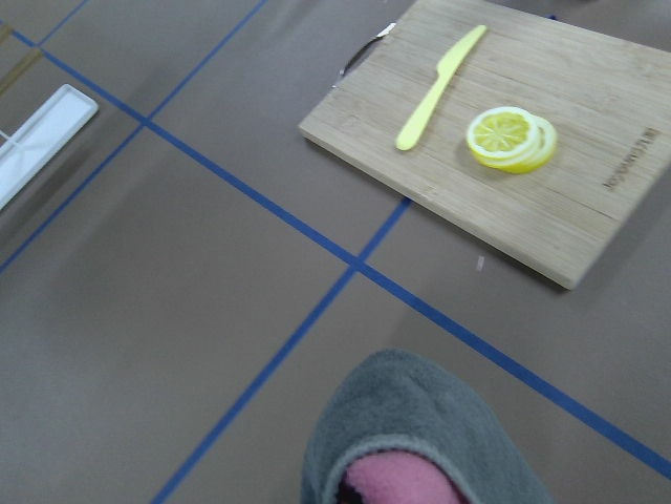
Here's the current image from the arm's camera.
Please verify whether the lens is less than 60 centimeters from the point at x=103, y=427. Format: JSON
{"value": true}

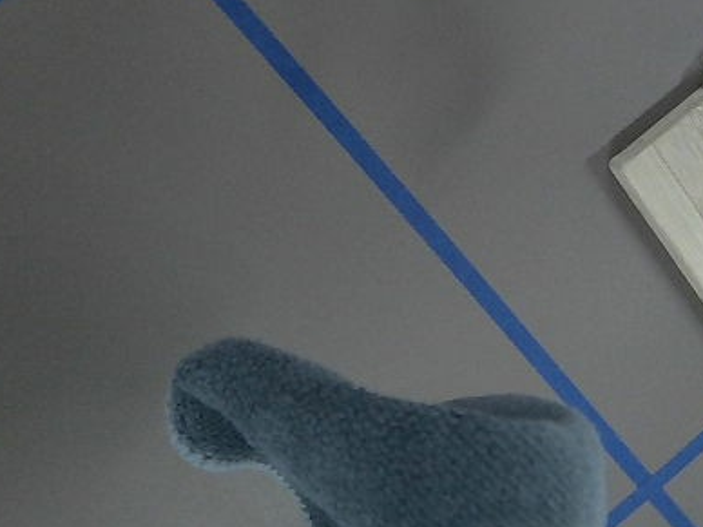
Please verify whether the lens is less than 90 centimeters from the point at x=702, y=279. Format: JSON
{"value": true}

